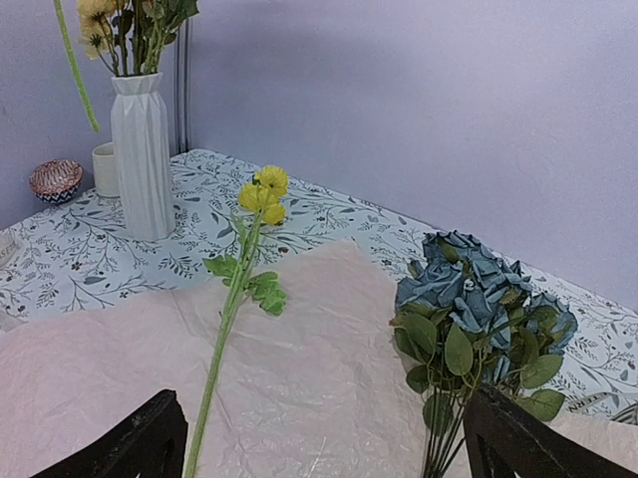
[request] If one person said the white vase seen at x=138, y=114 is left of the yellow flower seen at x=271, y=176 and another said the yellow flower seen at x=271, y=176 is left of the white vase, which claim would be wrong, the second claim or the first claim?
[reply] the second claim
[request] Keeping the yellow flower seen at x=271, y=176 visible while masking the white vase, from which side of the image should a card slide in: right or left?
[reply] left
